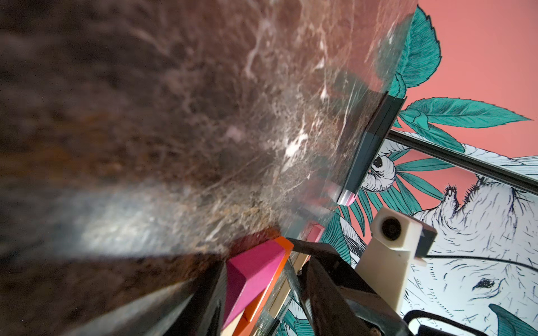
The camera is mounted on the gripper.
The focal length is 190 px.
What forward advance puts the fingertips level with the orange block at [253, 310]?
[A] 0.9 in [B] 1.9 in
[A]
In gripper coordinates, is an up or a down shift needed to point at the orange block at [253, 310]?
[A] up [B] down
[B]
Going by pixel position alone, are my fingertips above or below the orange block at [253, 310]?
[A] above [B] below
[A]
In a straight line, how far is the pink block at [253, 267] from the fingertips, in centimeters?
1.2 cm
